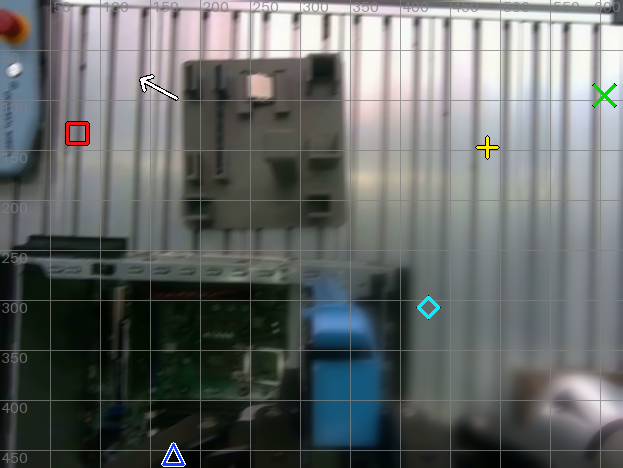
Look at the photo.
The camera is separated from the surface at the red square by 19.7 in.
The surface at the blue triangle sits 3.7 in from the camera.
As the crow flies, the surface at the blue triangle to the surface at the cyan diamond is 17.8 in.
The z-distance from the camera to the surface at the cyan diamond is 19.8 in.
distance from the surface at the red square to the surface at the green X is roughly 27.5 in
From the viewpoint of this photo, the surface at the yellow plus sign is 19.9 in away.
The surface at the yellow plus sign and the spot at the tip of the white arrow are 18.3 in apart.
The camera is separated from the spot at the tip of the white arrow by 19.9 in.
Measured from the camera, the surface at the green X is 20.0 in away.
